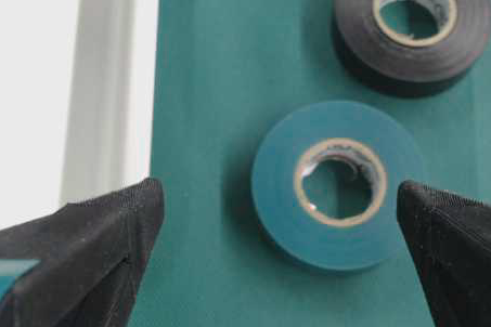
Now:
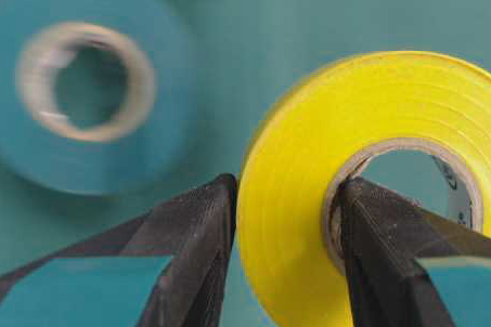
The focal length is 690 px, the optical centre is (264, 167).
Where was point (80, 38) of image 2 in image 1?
[331, 147]
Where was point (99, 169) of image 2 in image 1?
[344, 249]
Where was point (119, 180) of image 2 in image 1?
[360, 259]
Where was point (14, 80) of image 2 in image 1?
[281, 175]
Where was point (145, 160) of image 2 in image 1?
[382, 244]
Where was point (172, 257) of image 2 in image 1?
on the gripper
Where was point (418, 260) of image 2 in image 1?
on the gripper
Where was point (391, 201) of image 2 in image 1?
on the gripper
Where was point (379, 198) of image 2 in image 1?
on the gripper
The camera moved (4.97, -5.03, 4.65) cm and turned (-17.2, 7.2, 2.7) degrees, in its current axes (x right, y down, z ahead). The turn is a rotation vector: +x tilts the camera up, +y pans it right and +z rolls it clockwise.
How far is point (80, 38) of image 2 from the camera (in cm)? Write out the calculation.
Match in image 1: (331, 147)
Lens distortion: small
Without the rotation = (331, 147) rotated by (17.2, -7.2, -2.7) degrees = (239, -70)
Disparity in x = 239 − 80 = 159 px
Pixels from centre = 239 − 264 = -25 px
Depth = (focal length × move right − pixels from centre × move ahead) ÷ disparity = (690 × 4.97 − (-25) × 4.65) ÷ 159 = (3429.3 − (-116.25)) ÷ 159 = 3545.55 ÷ 159 = 22.3 cm
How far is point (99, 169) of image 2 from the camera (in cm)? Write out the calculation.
Match in image 1: (344, 249)
Lens distortion: small
Without the rotation = (344, 249) rotated by (17.2, -7.2, -2.7) degrees = (256, 38)
Disparity in x = 256 − 99 = 157 px
Pixels from centre = 256 − 264 = -8 px
Depth = (focal length × move right − pixels from centre × move ahead) ÷ disparity = (690 × 4.97 − (-8) × 4.65) ÷ 157 = (3429.3 − (-37.2)) ÷ 157 = 3466.5 ÷ 157 = 22.1 cm
